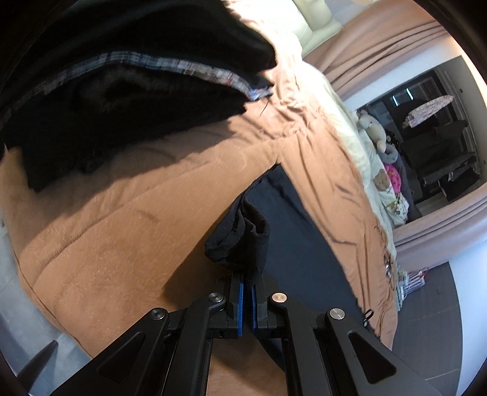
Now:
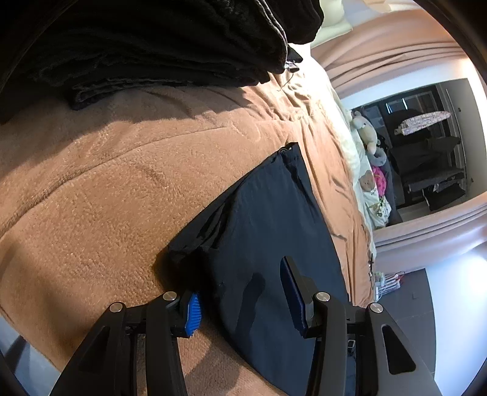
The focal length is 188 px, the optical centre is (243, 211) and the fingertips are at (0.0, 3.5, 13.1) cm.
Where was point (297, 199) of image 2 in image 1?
[287, 215]
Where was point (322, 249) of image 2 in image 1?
[322, 258]
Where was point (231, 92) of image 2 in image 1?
[215, 127]
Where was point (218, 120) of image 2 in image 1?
[202, 159]
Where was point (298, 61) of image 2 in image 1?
[270, 86]
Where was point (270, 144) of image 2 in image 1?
[257, 168]
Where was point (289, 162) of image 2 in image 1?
[275, 182]
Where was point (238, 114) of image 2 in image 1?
[223, 147]
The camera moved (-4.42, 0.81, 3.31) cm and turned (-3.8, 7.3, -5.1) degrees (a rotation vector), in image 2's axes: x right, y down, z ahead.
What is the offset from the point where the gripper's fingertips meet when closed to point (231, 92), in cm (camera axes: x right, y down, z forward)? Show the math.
In image 1: (215, 127)
Lens distortion: large, but it mostly cancels out here
Corrected for the turn = (215, 127) rotated by (3.8, -7.3, 5.1) degrees = (197, 106)
Shift in x = 197 - 231 = -34 px
Pixels from centre = 197 - 243 = -46 px
Depth = (focal length * move right - pixels from centre * move ahead) / shift = (188 * (-4.42) - (-46) * 3.31) / (-34) = (-830.96 - (-152.26)) / (-34) = -678.7 / (-34) = 20.0 cm
Right of the camera ~ -1.5 cm
Down from the camera ~ -14.9 cm
Offset = (right, down, depth) - fingertips = (-1.5, -14.9, 20.0) - (0.0, 3.5, 13.1) = (-1.5, -18.4, 6.9) cm
Is that point where the fingertips would close? no
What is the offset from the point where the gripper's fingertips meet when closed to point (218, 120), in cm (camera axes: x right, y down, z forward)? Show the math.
In image 1: (202, 159)
Lens distortion: small
Corrected for the turn = (202, 159) rotated by (3.8, -7.3, 5.1) degrees = (181, 138)
Shift in x = 181 - 218 = -37 px
Pixels from centre = 181 - 243 = -62 px
Depth = (focal length * move right - pixels from centre * move ahead) / shift = (188 * (-4.42) - (-62) * 3.31) / (-37) = (-830.96 - (-205.22)) / (-37) = -625.74 / (-37) = 16.9 cm
Right of the camera ~ -2.5 cm
Down from the camera ~ -8.9 cm
Offset = (right, down, depth) - fingertips = (-2.5, -8.9, 16.9) - (0.0, 3.5, 13.1) = (-2.5, -12.4, 3.8) cm
Is that point where the fingertips would close? no
